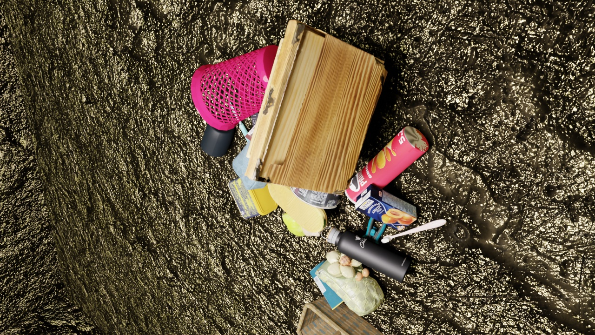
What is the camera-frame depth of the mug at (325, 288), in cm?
120.7
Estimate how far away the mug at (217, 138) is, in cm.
130.7
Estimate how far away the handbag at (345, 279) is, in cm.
110.8
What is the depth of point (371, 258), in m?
1.036
